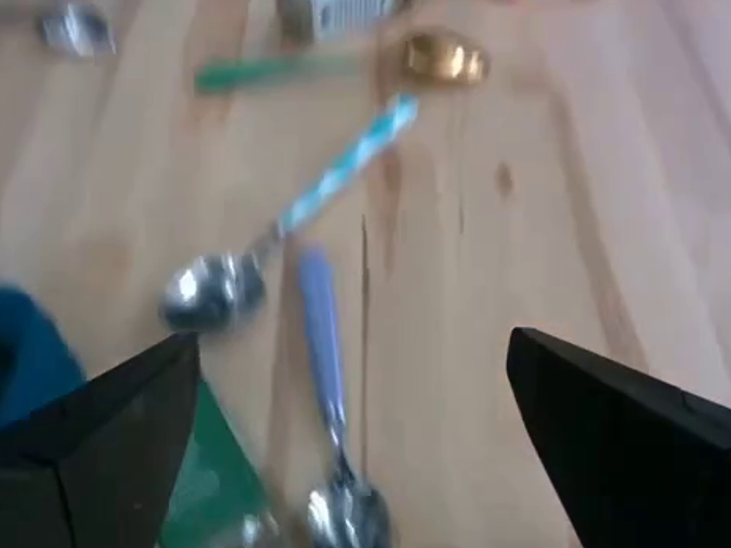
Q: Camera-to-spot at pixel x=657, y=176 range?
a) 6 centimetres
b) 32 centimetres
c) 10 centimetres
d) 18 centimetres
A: b)
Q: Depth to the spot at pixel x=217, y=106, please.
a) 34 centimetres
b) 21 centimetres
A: a)
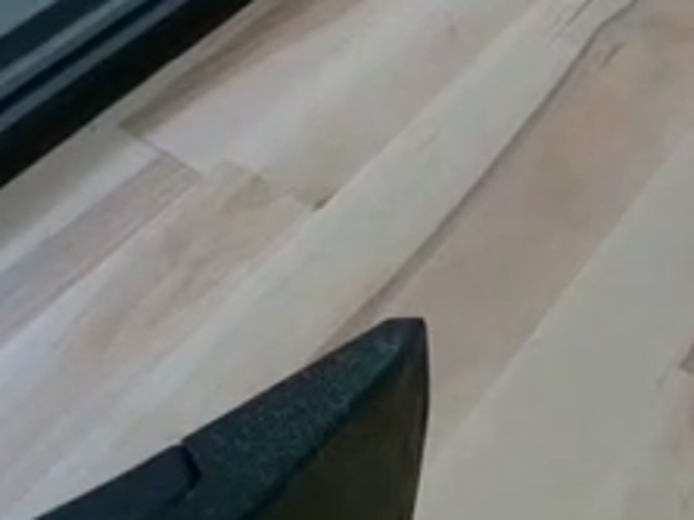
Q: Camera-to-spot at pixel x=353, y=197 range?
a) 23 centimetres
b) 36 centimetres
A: b)
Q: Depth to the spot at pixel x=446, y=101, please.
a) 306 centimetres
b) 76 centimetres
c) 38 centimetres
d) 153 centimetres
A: c)
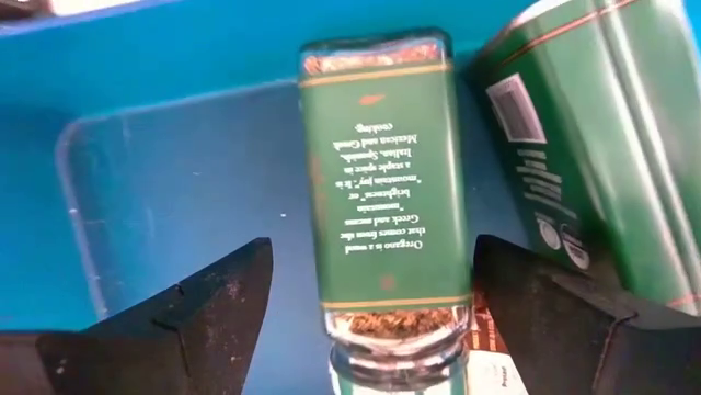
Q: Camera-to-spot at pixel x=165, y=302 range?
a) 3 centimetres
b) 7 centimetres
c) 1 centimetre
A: b)
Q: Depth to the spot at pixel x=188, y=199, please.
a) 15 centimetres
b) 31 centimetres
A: a)
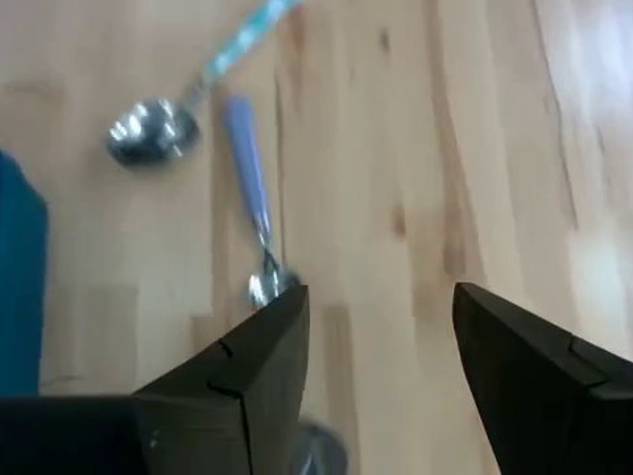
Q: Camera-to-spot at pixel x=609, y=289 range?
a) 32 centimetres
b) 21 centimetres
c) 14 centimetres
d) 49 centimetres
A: a)
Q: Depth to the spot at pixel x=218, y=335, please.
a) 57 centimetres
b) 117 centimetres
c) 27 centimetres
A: c)
